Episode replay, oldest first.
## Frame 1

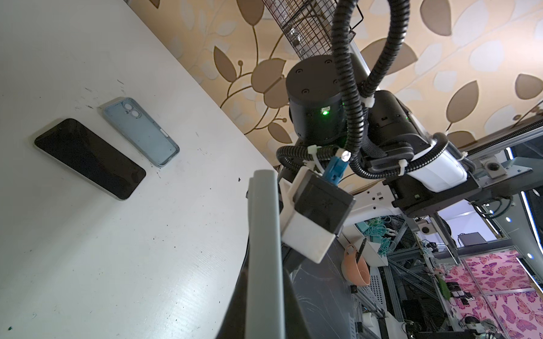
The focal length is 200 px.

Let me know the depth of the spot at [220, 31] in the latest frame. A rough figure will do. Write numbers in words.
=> Sixty-one centimetres.
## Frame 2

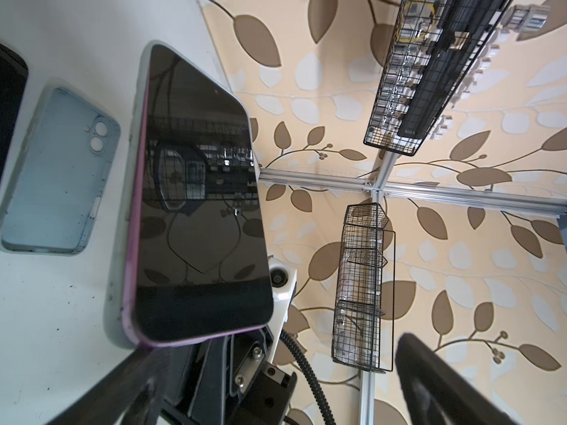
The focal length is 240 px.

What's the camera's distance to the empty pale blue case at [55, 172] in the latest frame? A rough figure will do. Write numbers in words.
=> Twenty-three centimetres.
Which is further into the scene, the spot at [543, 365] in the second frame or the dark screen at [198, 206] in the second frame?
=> The spot at [543, 365] in the second frame.
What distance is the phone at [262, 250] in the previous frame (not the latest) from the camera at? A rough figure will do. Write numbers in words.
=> Seven centimetres.
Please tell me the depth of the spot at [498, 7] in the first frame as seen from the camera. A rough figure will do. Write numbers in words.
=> Forty-eight centimetres.
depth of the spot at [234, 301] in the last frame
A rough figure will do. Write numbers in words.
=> Eleven centimetres.
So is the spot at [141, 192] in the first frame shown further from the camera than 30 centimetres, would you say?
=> Yep.
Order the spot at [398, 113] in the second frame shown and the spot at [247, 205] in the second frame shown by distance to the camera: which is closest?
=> The spot at [247, 205] in the second frame shown.
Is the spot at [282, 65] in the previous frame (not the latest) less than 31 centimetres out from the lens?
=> Nope.
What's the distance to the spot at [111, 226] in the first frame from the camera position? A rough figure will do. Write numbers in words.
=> Thirty-two centimetres.
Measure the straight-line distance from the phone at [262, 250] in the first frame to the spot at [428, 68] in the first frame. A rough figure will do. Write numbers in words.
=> Seventy-two centimetres.
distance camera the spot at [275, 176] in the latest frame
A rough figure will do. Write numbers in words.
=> Eighty-seven centimetres.
